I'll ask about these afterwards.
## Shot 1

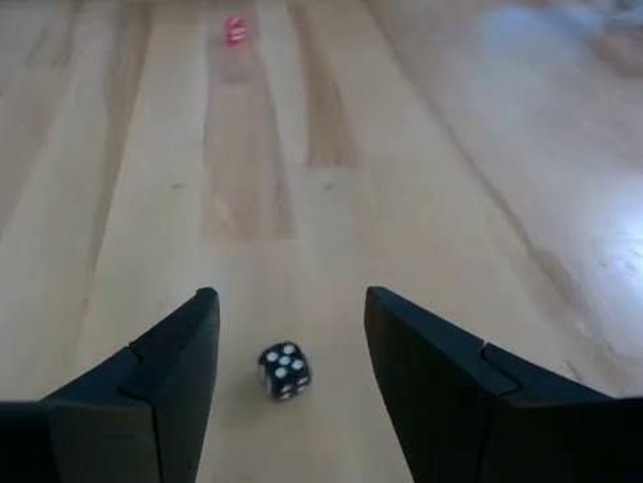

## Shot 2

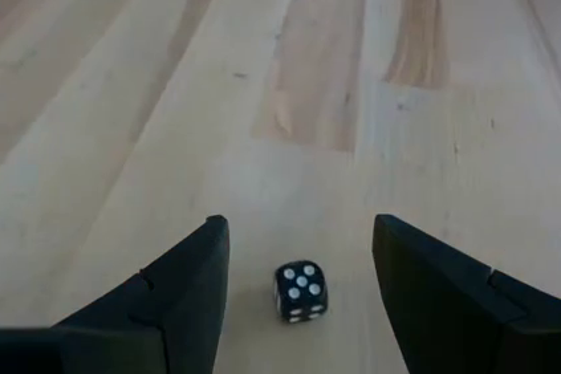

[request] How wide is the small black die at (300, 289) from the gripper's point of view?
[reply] 14mm
